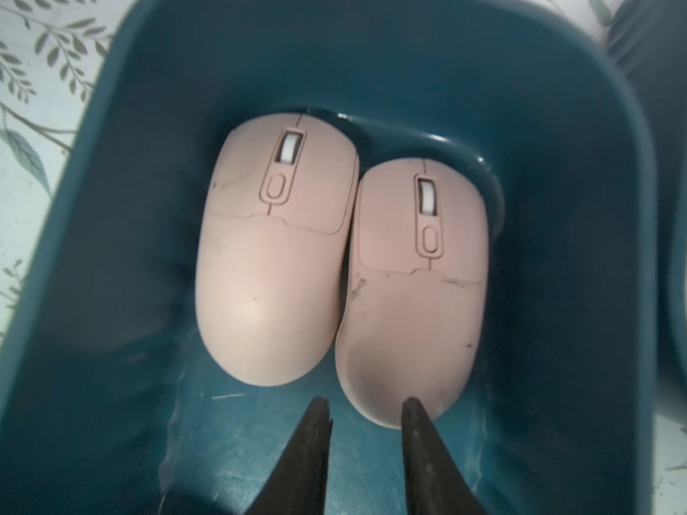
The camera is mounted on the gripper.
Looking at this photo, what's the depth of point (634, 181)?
8.4 cm.
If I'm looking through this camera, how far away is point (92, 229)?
Estimated at 9.0 cm.
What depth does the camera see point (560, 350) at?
The camera is 10.3 cm from point (560, 350).
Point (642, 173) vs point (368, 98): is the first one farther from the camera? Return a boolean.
False
